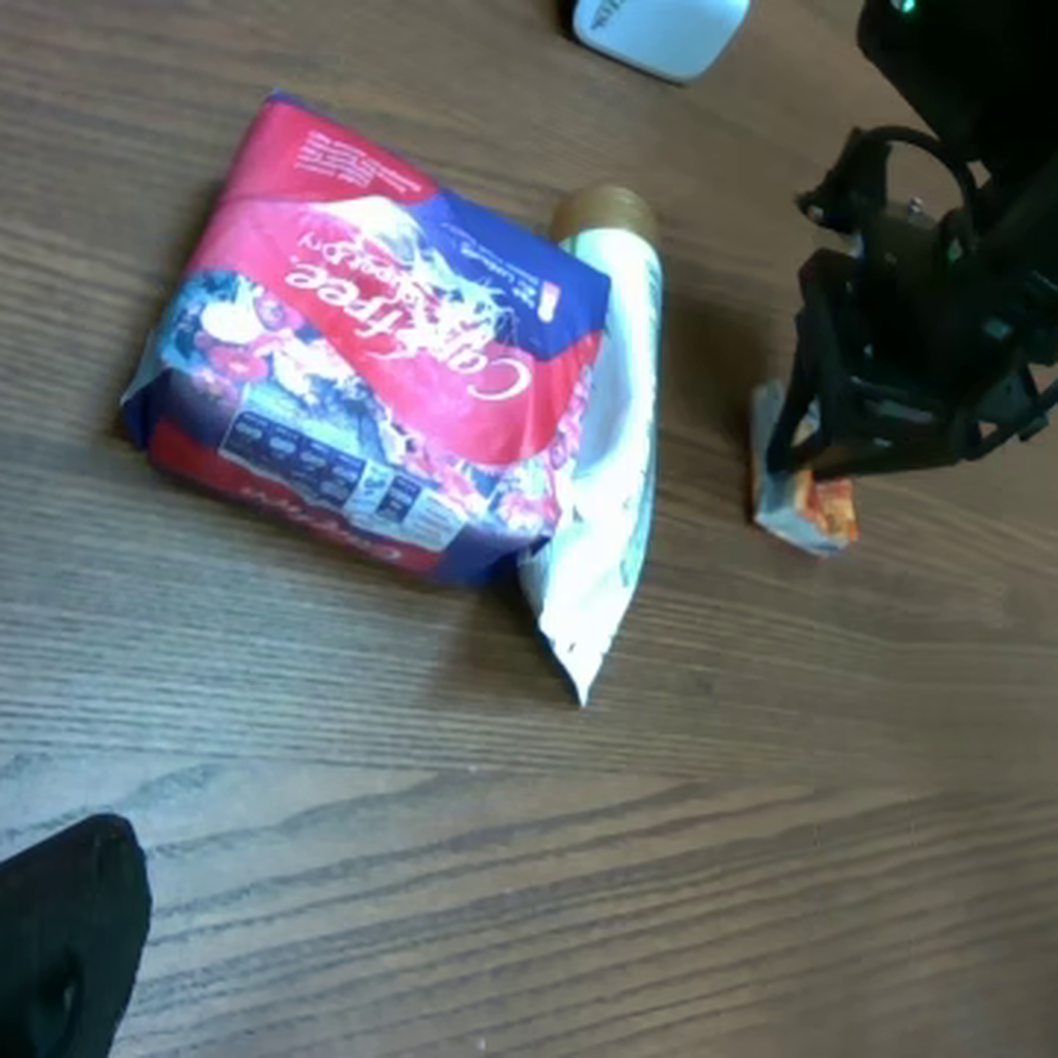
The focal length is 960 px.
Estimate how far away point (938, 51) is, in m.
0.308
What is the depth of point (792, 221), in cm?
55.4
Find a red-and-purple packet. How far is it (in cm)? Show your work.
Location: (368, 368)
Opposite edges: (188, 264), (576, 449)
Span in pixels = sqrt((576 - 188)^2 + (449 - 264)^2) = 430 px
Actual span: about 12.9 cm
Distance from the camera = focal length * actual span / span in pixels = 960 * 12.9 / 430 = 28.8 cm
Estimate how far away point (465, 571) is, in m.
0.328
